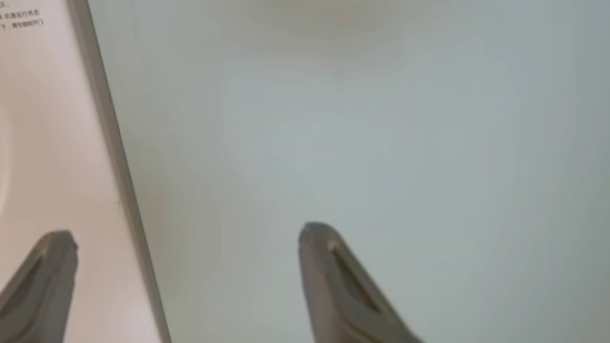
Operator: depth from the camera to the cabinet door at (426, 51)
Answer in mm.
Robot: 365 millimetres
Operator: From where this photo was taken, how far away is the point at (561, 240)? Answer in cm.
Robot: 47.1 centimetres
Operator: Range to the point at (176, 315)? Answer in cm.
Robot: 49.6 centimetres
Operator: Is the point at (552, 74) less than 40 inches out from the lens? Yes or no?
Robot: Yes
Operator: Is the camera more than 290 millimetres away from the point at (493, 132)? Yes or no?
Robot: Yes
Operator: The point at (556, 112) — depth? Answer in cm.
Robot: 40.0 centimetres
